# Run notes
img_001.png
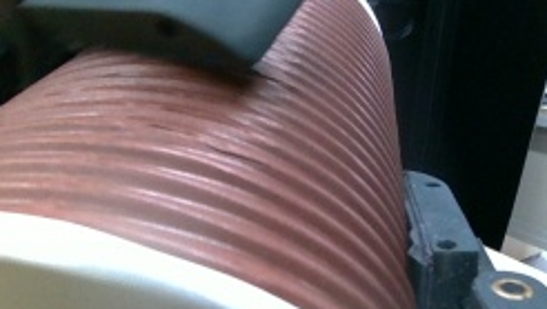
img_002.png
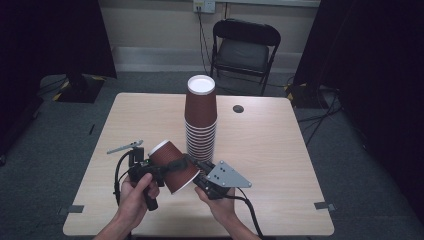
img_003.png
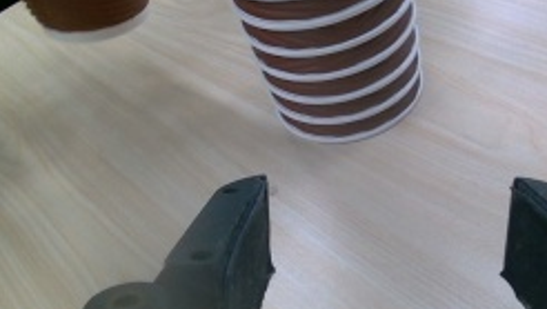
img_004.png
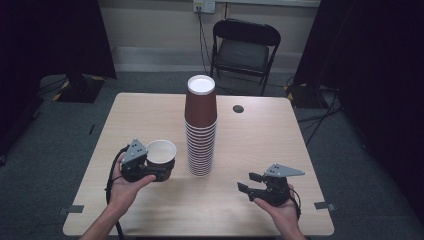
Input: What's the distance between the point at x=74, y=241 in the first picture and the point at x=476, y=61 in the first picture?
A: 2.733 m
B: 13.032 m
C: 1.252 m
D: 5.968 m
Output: C
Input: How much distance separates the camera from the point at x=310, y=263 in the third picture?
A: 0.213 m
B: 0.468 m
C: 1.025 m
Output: A
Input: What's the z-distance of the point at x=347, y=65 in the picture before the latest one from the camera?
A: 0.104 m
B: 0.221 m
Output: B
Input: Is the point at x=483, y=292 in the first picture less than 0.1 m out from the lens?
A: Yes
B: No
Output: A
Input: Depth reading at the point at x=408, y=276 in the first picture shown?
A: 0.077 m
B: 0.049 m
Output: A
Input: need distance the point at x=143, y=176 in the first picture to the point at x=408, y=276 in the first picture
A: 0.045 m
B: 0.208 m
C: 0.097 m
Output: A
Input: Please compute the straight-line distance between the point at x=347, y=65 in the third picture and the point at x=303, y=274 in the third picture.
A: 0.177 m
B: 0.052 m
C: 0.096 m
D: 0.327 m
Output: C
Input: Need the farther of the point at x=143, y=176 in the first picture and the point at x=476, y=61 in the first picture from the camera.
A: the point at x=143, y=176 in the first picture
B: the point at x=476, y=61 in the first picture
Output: B
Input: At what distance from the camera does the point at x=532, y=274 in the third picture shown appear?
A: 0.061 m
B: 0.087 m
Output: B
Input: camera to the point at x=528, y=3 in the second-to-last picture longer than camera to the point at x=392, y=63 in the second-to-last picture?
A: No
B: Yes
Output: B
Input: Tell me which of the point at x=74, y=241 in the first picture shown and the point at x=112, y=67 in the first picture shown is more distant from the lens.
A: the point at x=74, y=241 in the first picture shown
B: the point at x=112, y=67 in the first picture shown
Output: B
